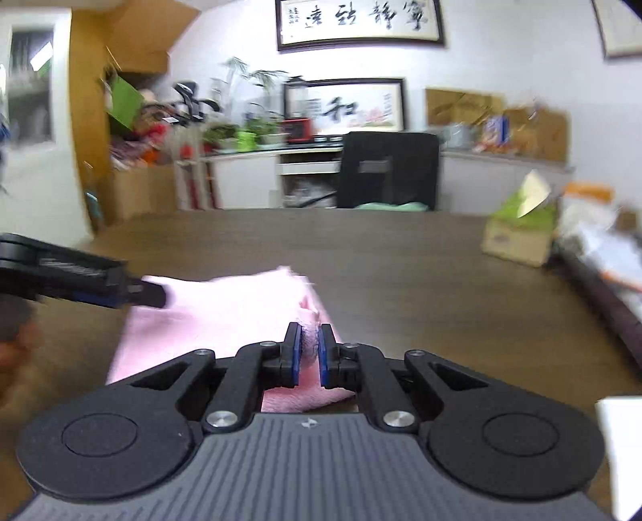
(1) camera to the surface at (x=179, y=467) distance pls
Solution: Roughly 4.2 centimeters from the viewpoint.
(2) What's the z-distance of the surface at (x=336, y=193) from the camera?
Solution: It's about 121.7 centimeters away.
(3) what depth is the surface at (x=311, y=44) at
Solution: About 167.3 centimeters from the camera.
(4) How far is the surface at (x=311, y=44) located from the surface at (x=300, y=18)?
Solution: 24.9 centimeters or so.
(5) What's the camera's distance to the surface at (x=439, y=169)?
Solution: 93.0 centimeters, roughly.
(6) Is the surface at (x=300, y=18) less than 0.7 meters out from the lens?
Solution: No.
